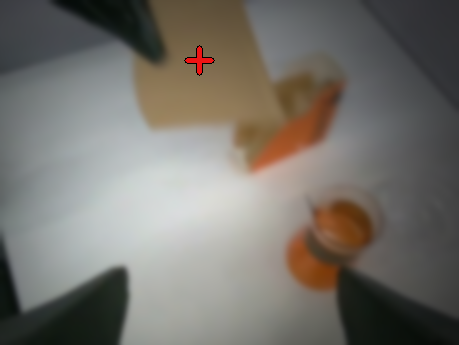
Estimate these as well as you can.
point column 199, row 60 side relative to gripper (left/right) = left
